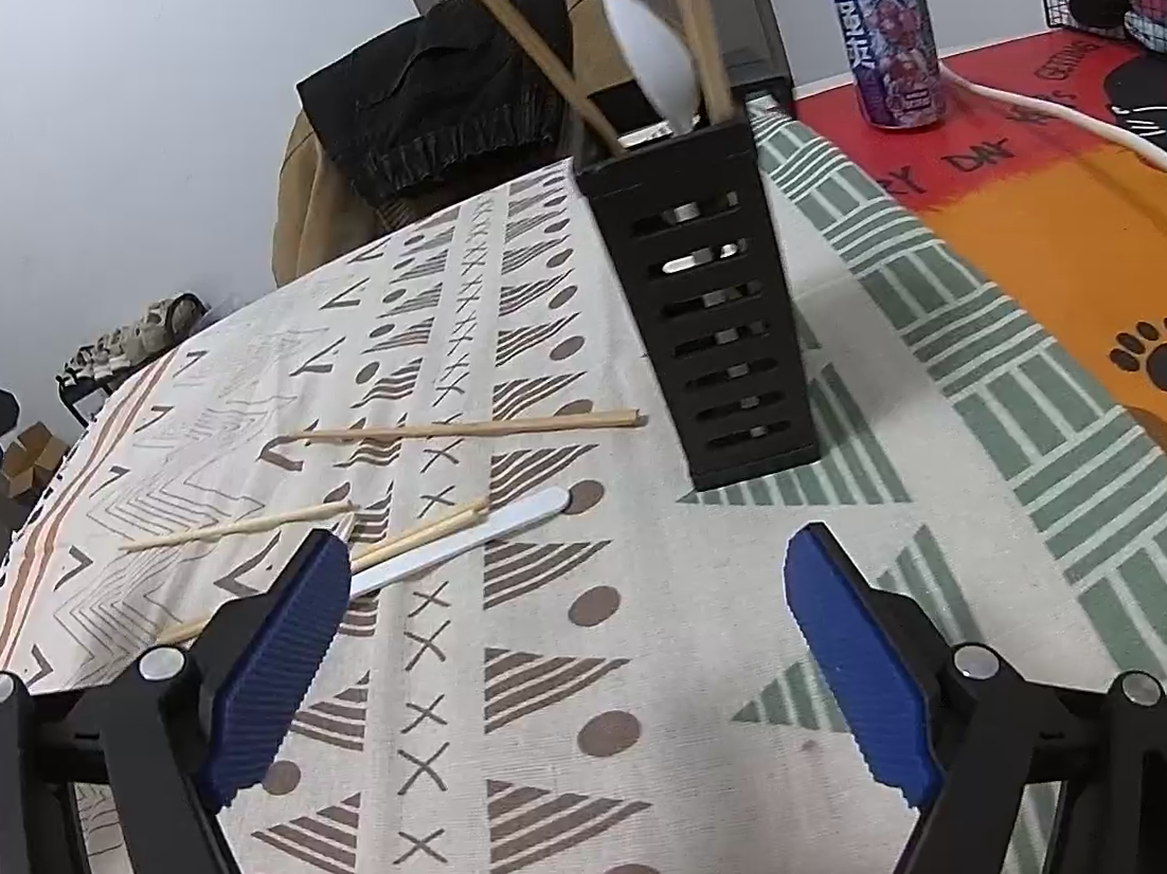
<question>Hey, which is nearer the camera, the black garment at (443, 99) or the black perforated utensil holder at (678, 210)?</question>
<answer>The black perforated utensil holder.</answer>
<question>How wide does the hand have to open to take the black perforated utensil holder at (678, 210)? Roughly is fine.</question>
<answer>0.04 meters.</answer>
